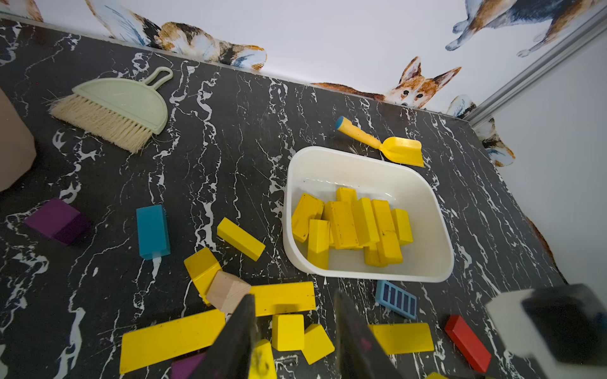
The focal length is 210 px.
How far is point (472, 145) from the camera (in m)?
0.567
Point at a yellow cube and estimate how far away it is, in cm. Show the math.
Position in the image: (287, 331)
Edge pixels: (272, 332), (303, 332)
Apparent size = 303 − 272 = 31 px
True size ≈ 3.3 cm
Depth = focal length × true size ÷ apparent size = 210 × 3.3 ÷ 31 = 22.4 cm
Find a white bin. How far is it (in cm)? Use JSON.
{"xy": [344, 167], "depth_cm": 33.0}
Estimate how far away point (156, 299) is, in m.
0.226
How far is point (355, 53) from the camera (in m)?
0.453
